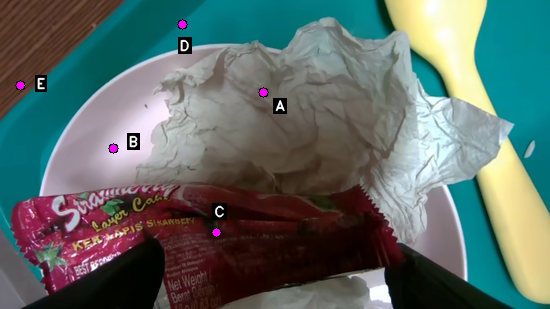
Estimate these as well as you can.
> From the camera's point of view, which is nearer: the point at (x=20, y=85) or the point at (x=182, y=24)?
the point at (x=182, y=24)
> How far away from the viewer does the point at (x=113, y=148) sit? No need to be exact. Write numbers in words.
thirteen centimetres
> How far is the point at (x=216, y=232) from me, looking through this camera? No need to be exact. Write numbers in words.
ten centimetres
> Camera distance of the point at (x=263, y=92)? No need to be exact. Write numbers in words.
ten centimetres
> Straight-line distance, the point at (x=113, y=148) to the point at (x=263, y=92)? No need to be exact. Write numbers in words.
eight centimetres
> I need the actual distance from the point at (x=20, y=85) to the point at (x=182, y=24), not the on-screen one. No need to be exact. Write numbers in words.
ten centimetres
